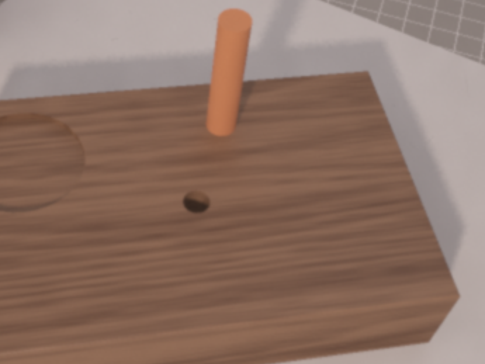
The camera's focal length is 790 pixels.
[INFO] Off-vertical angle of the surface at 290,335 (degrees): 0
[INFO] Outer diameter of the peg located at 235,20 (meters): 0.013
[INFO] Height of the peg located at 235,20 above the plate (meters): 0.060
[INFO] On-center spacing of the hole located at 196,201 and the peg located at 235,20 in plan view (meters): 0.043
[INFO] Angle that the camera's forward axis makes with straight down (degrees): 37
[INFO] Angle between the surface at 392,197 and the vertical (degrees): 90
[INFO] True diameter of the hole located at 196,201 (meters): 0.011
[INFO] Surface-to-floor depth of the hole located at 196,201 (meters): 0.012
